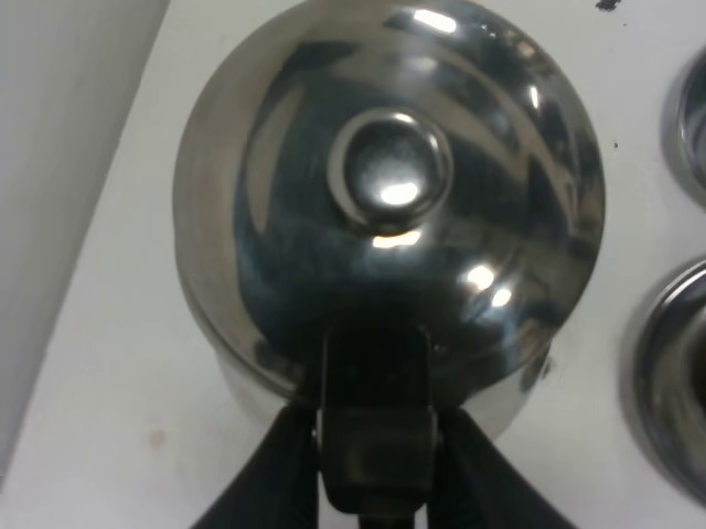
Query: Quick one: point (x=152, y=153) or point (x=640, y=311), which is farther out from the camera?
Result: Point (x=152, y=153)
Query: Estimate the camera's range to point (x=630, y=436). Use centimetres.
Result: 25.4 cm
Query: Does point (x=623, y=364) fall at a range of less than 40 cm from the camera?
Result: Yes
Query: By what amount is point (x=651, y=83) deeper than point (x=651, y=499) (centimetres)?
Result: 4.2 cm
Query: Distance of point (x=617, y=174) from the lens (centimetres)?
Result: 28.3 cm
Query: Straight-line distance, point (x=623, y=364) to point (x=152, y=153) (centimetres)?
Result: 26.1 cm
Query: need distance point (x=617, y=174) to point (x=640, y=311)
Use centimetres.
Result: 5.9 cm
